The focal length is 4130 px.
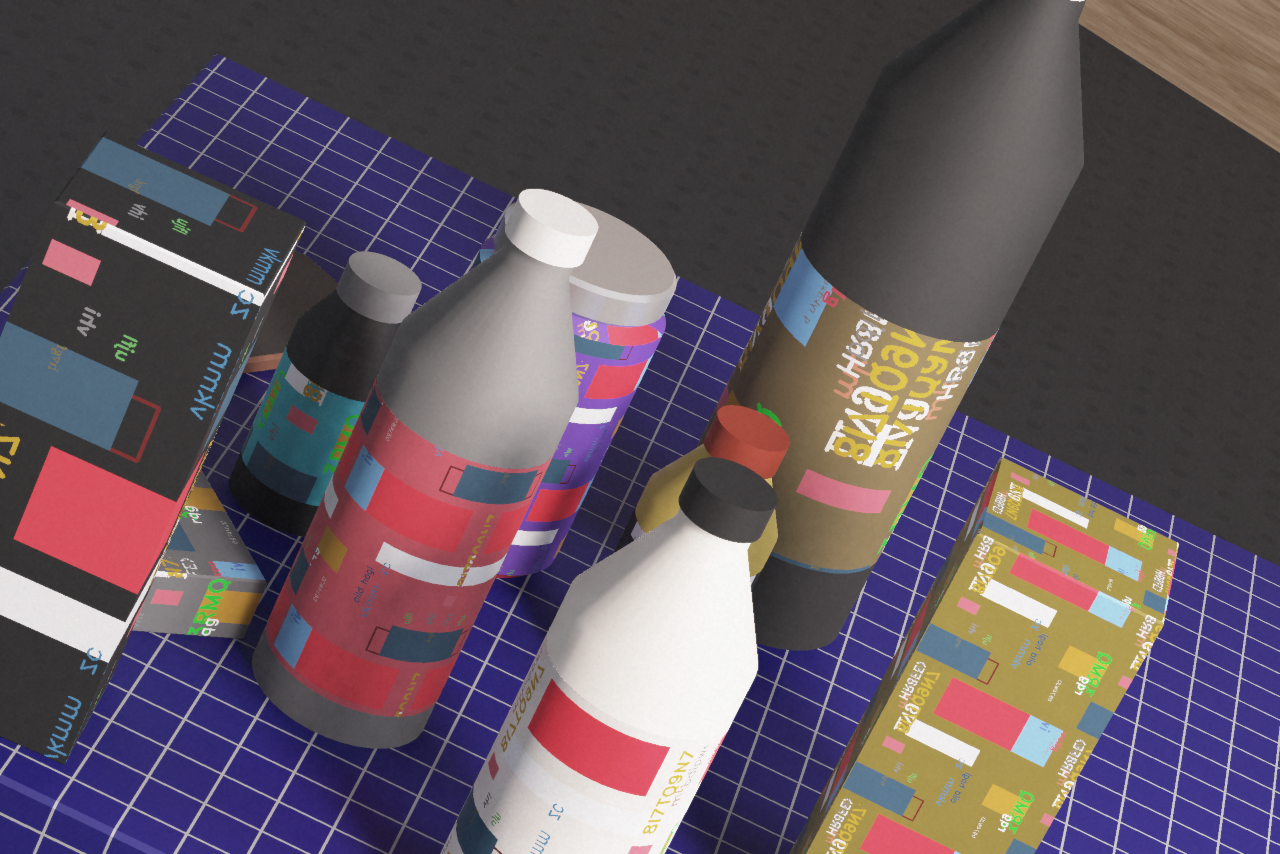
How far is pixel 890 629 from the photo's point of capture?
1.75m

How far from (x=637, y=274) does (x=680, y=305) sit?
0.33 meters

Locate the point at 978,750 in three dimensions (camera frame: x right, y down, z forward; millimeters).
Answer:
(119, 113, 1447)

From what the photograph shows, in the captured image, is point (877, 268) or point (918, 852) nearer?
point (918, 852)

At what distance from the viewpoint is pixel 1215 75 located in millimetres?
4343

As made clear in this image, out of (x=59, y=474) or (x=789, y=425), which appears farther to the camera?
(x=789, y=425)

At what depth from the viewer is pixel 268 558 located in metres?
1.59

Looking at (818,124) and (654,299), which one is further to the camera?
(818,124)

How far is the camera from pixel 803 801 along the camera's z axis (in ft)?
5.25

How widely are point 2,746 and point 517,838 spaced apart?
182mm

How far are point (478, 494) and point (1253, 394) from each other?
237.1 centimetres

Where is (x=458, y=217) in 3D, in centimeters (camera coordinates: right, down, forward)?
(-8.4, -9.7, 191.7)

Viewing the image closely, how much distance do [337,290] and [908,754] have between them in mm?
299

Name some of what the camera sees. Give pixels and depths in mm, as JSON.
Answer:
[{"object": "box", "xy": [114, 411], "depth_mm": 1358}]

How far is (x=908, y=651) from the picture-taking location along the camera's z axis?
1.46m

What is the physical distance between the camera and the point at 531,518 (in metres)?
1.63

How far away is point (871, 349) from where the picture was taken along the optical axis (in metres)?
1.63

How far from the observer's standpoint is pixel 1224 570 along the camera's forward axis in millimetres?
1932
